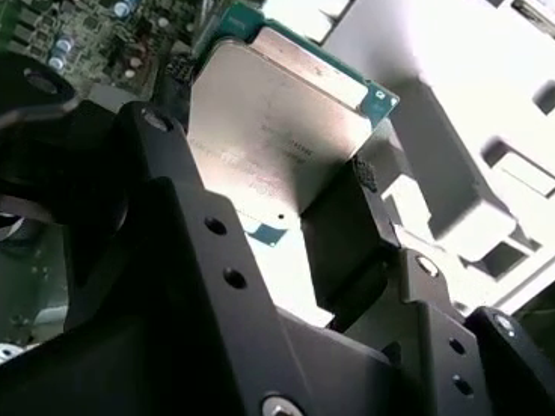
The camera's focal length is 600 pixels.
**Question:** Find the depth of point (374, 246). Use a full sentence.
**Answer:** The camera's distance to point (374, 246) comes out to 13.7cm.

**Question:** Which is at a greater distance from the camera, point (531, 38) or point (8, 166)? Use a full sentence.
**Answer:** Of the pair point (531, 38) and point (8, 166), the one farther out is point (531, 38).

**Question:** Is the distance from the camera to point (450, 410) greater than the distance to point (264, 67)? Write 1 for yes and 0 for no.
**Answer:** 0

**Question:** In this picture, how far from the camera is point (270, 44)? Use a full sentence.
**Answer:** The estimated depth of point (270, 44) from the camera is 13.7cm.

